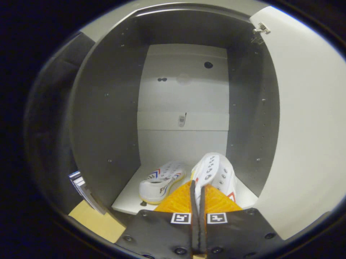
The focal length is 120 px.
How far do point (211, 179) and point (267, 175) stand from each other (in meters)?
0.151

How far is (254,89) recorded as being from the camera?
0.229 m

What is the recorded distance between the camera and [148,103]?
42.1 centimetres

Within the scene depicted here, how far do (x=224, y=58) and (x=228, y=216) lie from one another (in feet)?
1.881

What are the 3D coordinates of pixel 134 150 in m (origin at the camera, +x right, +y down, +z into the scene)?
(-0.138, 0.082, 0.400)

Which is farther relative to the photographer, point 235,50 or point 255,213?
point 235,50

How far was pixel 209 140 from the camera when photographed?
0.420m

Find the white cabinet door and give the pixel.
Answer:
(311,126)

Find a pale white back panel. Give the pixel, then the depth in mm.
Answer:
(183,140), 426 mm

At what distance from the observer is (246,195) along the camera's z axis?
7.96 inches

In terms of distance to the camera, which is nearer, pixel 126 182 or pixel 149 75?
pixel 126 182

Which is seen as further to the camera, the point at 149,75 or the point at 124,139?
the point at 149,75

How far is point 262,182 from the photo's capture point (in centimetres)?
17.9

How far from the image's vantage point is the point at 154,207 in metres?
0.198

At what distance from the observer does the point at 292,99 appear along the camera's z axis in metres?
0.108

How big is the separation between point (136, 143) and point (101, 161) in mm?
219

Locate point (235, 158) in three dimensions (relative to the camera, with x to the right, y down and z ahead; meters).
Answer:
(0.200, 0.108, 0.331)

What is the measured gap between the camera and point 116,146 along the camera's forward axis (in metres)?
0.274

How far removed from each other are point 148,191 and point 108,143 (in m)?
0.143
